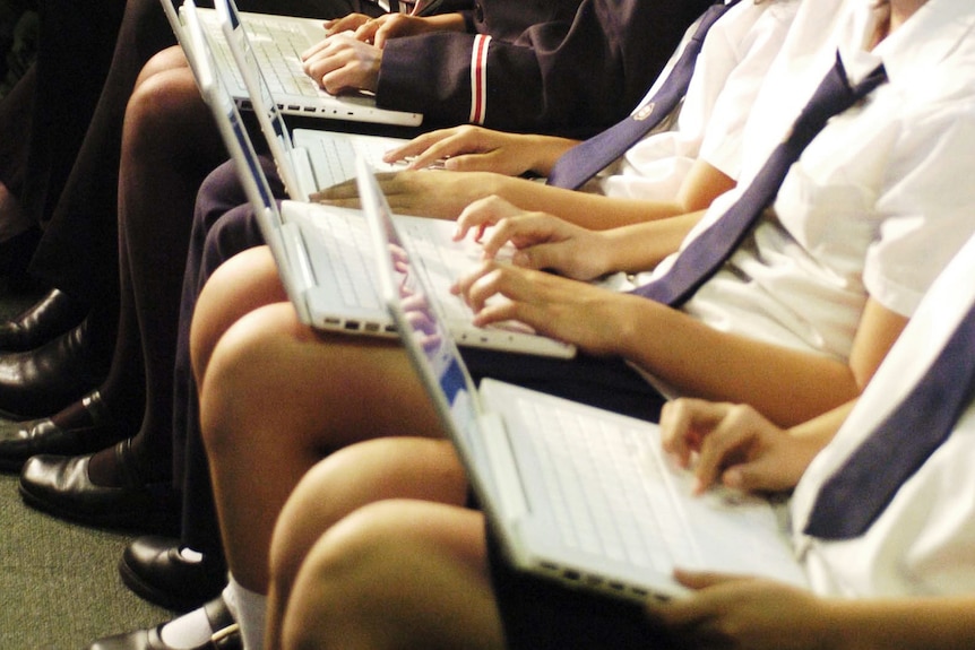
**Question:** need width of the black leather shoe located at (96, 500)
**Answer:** 0.10 m

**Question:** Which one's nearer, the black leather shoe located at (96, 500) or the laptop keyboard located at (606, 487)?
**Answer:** the laptop keyboard

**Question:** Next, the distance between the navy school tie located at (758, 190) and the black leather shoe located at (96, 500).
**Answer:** 0.86 m

